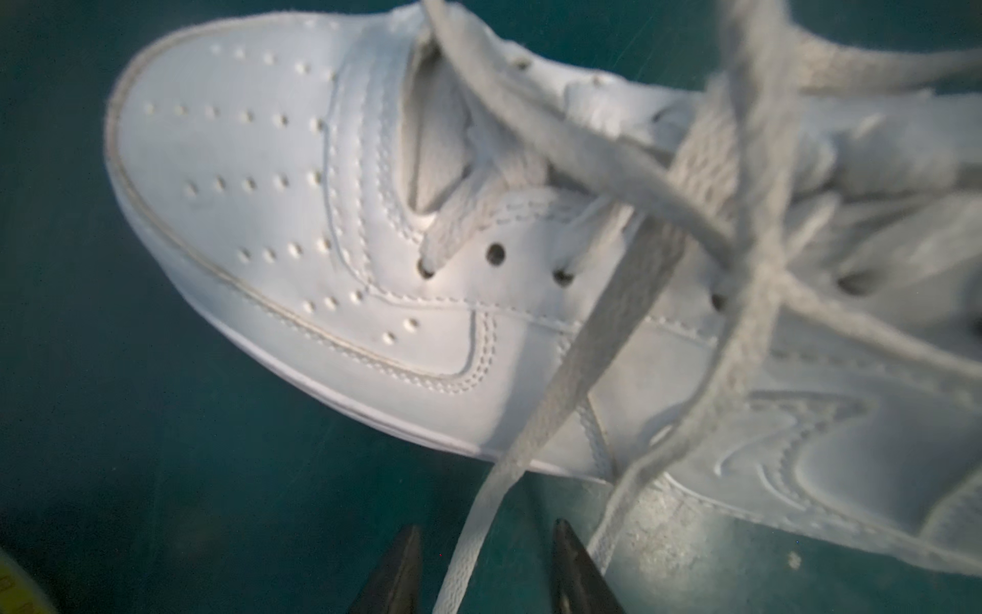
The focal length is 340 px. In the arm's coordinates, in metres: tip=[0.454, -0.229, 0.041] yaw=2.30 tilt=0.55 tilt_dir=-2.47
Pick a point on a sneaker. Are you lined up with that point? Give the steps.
Sneaker: pixel (376, 180)
Going straight down, the gripper lands at: (481, 507)
Gap right in the image ≈ -0.024 m
Gap up in the image ≈ 0.081 m
Image right, in the arm's axes = (cos(yaw), sin(yaw)) = (cos(2.30), sin(2.30)) = (-0.666, 0.746)
Image up, in the arm's axes = (-sin(yaw), cos(yaw)) = (-0.746, -0.666)
Move = gap right · image right + gap up · image up = -0.024 · (-0.666, 0.746) + 0.081 · (-0.746, -0.666) = (-0.044, -0.072) m
New position = tip + move = (0.454, -0.229) + (-0.044, -0.072) = (0.410, -0.301) m
Length of the move = √((-0.044)² + (-0.072)²) = 0.084 m
Lined up (within 0.02 m)? 0.084 ≥ 0.02, so no
